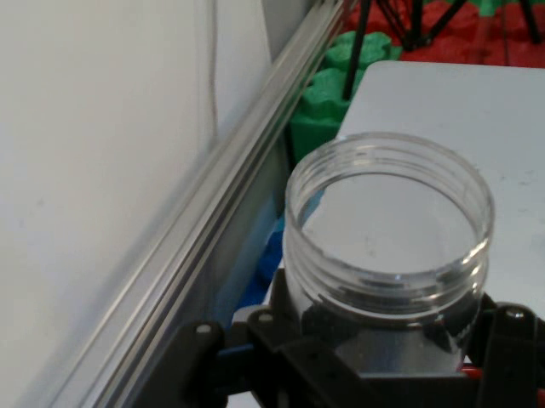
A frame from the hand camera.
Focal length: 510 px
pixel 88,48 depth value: 0.563m.
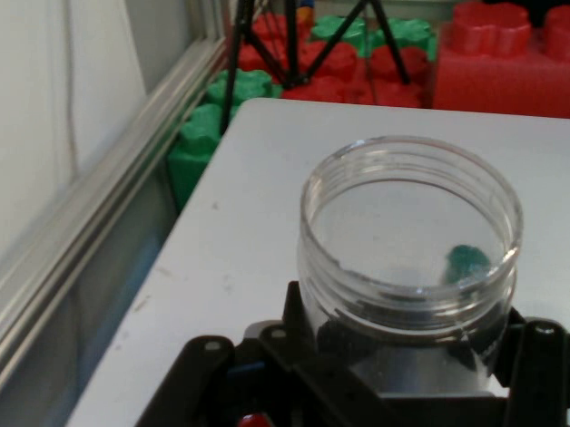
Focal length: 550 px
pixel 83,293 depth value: 0.923m.
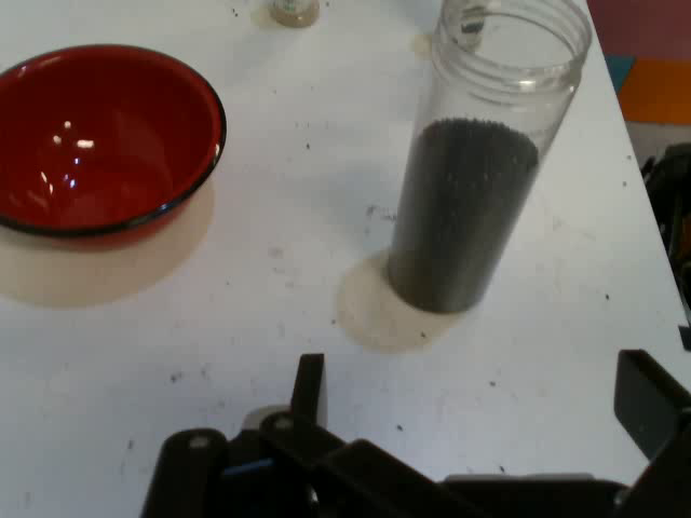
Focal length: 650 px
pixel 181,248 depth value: 0.413m.
